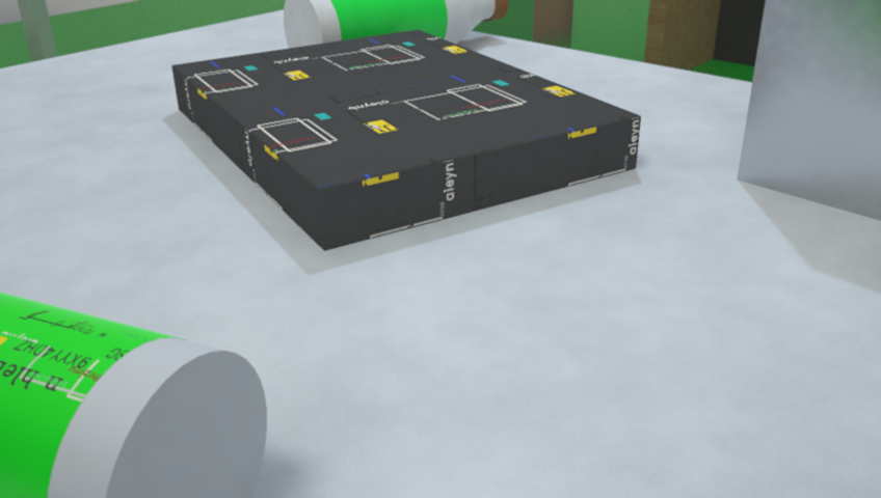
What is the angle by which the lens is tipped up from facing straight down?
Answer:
63°.
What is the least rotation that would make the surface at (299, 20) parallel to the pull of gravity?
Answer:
0°.
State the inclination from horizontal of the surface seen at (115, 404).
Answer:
21°.
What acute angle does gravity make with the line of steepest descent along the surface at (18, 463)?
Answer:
30°.
